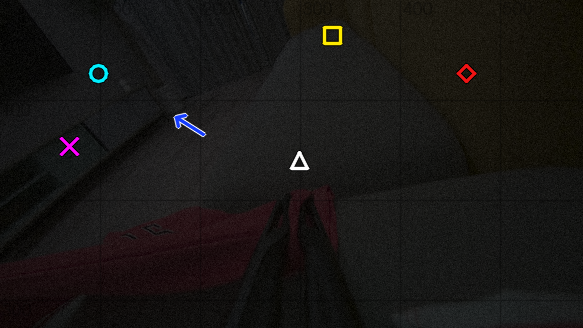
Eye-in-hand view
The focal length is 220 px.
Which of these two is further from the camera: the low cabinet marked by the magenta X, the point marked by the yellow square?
The low cabinet marked by the magenta X is the farther one.
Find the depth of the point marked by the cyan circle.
The camera is 2.31 m from the point marked by the cyan circle.
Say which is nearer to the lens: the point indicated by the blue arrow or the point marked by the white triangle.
The point marked by the white triangle, I think.
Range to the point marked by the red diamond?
Somewhere near 0.35 m.
